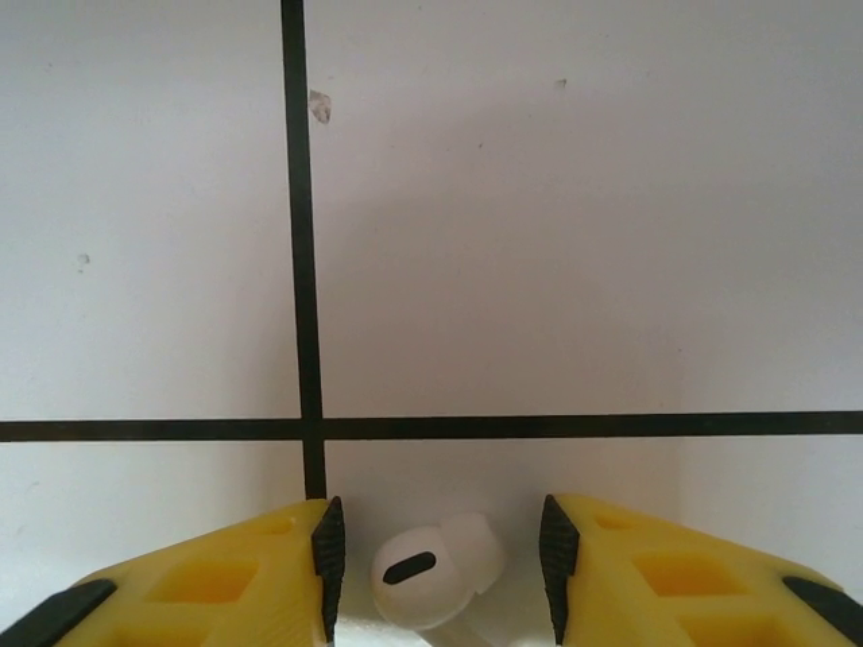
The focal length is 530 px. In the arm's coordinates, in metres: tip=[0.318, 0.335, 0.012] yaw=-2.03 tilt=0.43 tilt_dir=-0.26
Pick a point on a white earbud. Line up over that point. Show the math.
White earbud: at (434, 573)
Where the gripper would land: (442, 525)
Gap right in the image ≈ -0.001 m
Gap up in the image ≈ -0.005 m
Image right, in the arm's axes = (cos(yaw), sin(yaw)) = (cos(-2.03), sin(-2.03)) = (-0.443, -0.896)
Image up, in the arm's axes = (-sin(yaw), cos(yaw)) = (0.896, -0.443)
Move = gap right × image right + gap up × image up = -0.001 × (-0.443, -0.896) + (-0.005) × (0.896, -0.443) = (-0.004, 0.003) m
New position = tip + move = (0.318, 0.335) + (-0.004, 0.003) = (0.314, 0.338) m
Distance to move = √((-0.004)² + 0.003²) = 0.005 m
Lined up before the move (within 0.02 m)? 0.005 < 0.02, so yes
